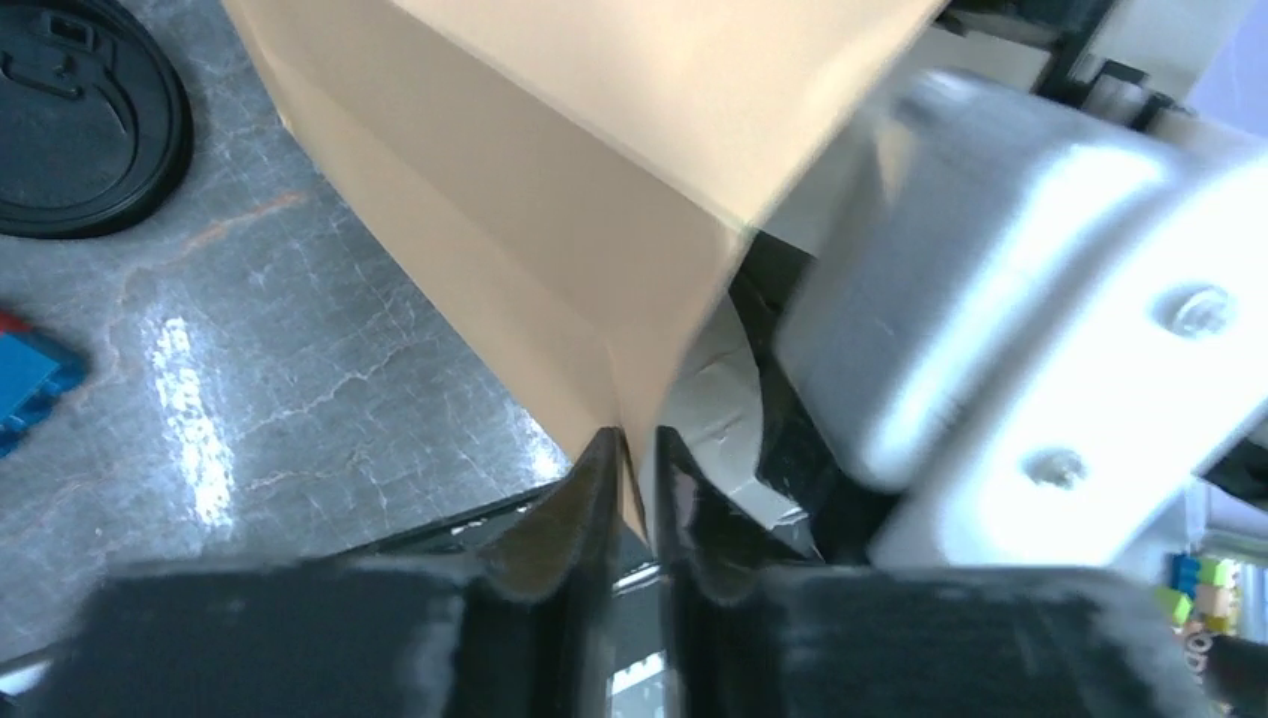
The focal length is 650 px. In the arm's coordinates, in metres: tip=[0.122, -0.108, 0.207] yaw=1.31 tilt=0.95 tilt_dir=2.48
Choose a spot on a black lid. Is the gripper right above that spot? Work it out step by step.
Black lid: pixel (94, 103)
Spot straight below the gripper: (635, 441)
Gap right in the image ≈ -0.132 m
Gap up in the image ≈ 0.112 m
Image right, in the arm's axes = (cos(yaw), sin(yaw)) = (cos(1.31), sin(1.31)) = (0.258, 0.966)
Image up, in the arm's axes = (-sin(yaw), cos(yaw)) = (-0.966, 0.258)
Move = gap right × image right + gap up × image up = -0.132 × (0.258, 0.966) + 0.112 × (-0.966, 0.258) = (-0.142, -0.099) m
New position = tip + move = (0.122, -0.108) + (-0.142, -0.099) = (-0.020, -0.207) m
Length of the move = √((-0.142)² + (-0.099)²) = 0.173 m
Lined up (within 0.02 m)? 0.173 ≥ 0.02, so no
